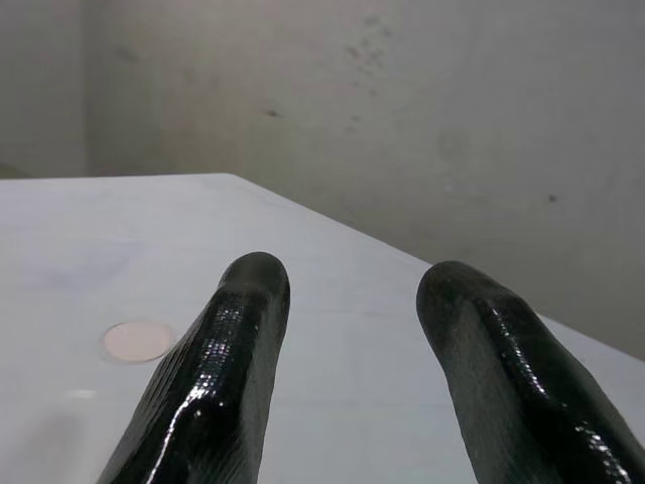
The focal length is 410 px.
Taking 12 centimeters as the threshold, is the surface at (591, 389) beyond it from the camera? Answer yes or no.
No
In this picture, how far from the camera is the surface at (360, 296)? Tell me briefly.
45.0 centimeters from the camera.
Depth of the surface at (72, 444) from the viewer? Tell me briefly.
Looks like 22.2 centimeters.
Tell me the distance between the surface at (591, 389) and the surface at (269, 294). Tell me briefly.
approx 5.4 centimeters
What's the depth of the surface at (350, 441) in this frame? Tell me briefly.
The camera is 26.6 centimeters from the surface at (350, 441).
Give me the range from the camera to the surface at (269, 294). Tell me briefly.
Approximately 7.6 centimeters.
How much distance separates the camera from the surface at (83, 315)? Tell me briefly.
Roughly 32.6 centimeters.
